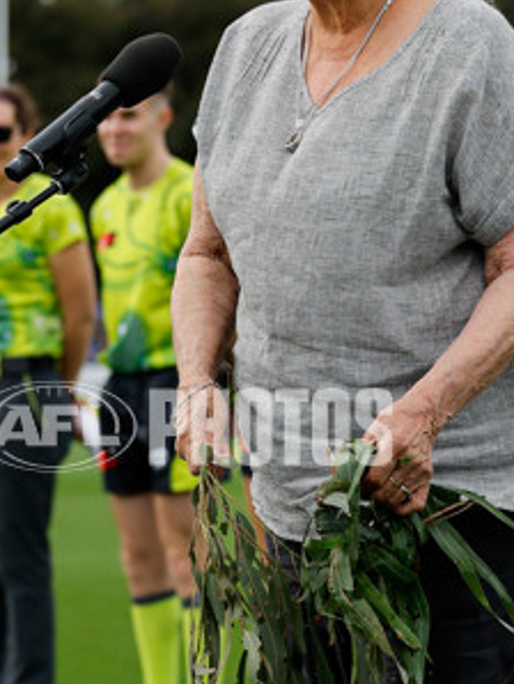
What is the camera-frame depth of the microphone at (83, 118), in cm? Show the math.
Edges: (21, 180), (168, 35)
Real span across the view: about 34.4 cm
Apparent span = sqrt((168 - 21)^2 + (180 - 35)^2) = 206 px
Focal length: about 2270 px
Depth = focal length * real span / apparent span = 2270 * 34.4 / 206 = 379.1 cm
